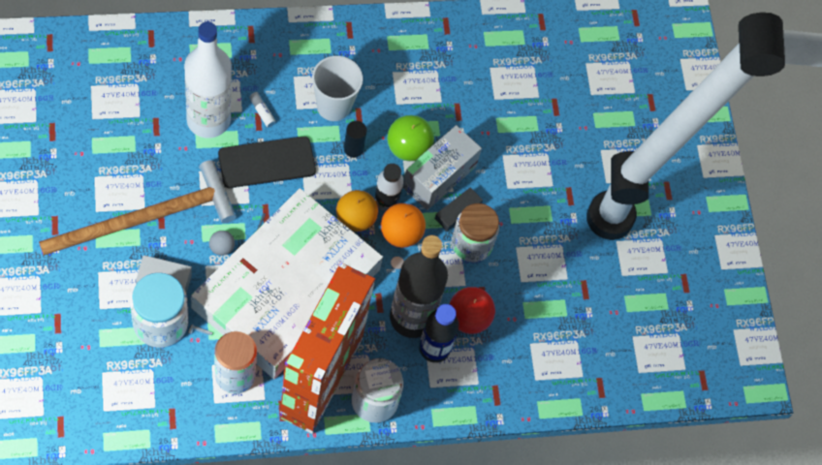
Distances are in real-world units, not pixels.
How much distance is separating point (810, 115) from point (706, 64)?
0.99 meters

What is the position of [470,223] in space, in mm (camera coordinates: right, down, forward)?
(99, -15, 2859)

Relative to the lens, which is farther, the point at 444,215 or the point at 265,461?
the point at 265,461

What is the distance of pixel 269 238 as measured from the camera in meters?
2.85

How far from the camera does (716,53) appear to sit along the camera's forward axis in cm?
315.7

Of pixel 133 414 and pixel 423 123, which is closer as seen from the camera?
pixel 133 414

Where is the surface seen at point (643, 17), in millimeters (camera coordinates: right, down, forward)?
(428, -396, 3173)

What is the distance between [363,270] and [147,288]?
360 mm

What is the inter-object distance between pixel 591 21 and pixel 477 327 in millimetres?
671

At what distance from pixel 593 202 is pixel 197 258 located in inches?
26.95

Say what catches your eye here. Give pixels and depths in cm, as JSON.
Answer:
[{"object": "hammer", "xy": [150, 213], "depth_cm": 288.6}, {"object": "can", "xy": [235, 362], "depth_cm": 269.0}]

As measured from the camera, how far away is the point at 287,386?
8.644 feet

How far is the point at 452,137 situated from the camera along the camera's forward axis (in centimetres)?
294.8

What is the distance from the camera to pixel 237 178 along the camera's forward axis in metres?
2.95

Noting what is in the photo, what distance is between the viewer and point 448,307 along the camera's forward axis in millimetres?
2726

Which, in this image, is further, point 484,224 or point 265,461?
point 265,461

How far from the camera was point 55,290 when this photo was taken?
2.84m

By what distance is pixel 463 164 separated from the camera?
9.612 feet
